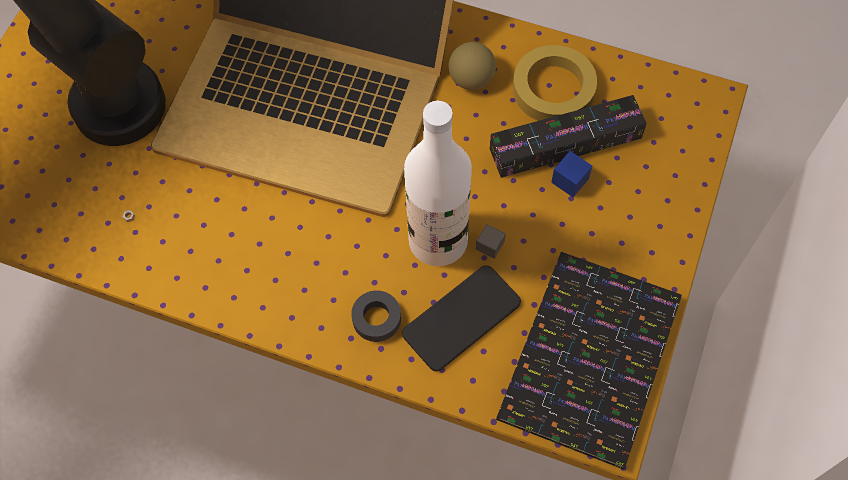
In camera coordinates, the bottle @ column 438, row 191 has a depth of 1.16 m.
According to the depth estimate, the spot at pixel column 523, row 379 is 1.25 m from the camera.
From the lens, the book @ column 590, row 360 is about 1.26 m away.
